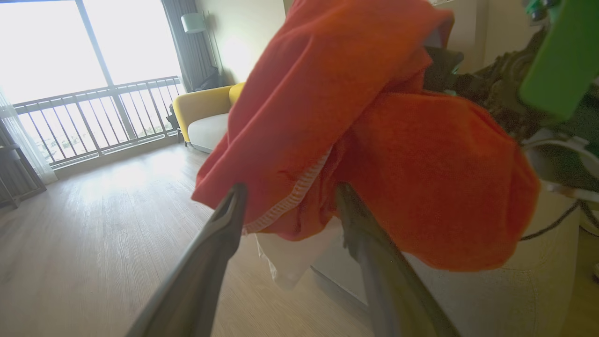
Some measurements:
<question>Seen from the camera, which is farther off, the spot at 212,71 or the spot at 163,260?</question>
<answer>spot at 212,71</answer>
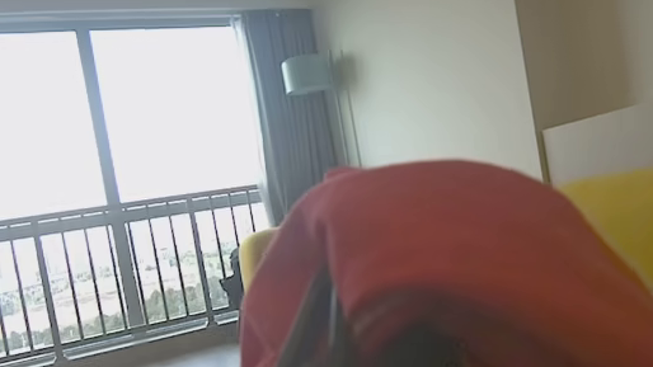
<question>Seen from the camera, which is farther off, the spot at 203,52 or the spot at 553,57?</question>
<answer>spot at 203,52</answer>
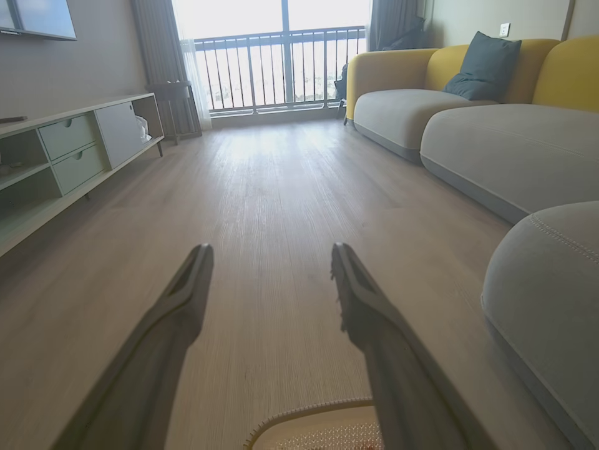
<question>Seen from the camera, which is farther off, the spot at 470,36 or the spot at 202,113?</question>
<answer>spot at 202,113</answer>
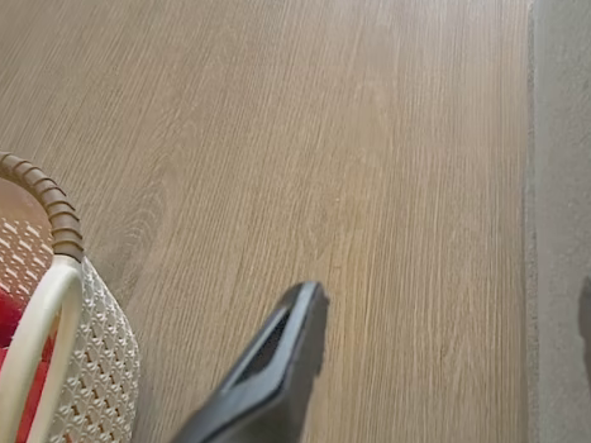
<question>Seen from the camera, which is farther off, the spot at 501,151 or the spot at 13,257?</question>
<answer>spot at 501,151</answer>
